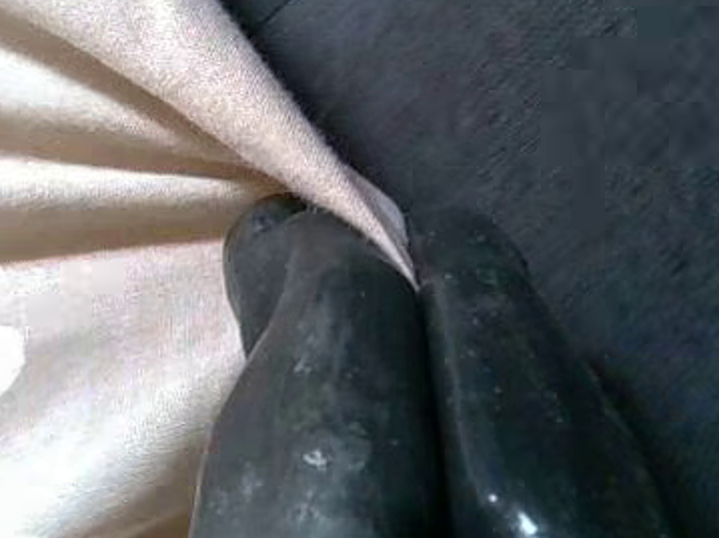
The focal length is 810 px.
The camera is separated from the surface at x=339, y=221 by 9.7cm.
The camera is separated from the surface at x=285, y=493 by 5.6cm.
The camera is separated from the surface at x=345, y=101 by 12.3cm.
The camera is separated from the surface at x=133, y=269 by 9.9cm.
